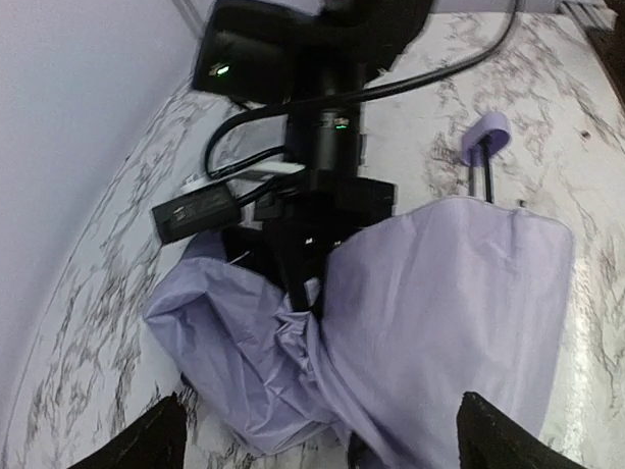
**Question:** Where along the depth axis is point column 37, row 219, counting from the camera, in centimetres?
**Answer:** 41.2 centimetres

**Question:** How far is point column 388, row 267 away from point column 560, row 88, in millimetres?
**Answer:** 327 millimetres

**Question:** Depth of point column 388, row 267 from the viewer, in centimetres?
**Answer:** 16.3 centimetres

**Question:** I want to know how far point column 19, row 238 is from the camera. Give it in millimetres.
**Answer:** 385 millimetres

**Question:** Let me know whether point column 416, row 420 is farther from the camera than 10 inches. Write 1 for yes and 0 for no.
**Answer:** 0

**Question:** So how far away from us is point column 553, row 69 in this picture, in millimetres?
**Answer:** 310 millimetres

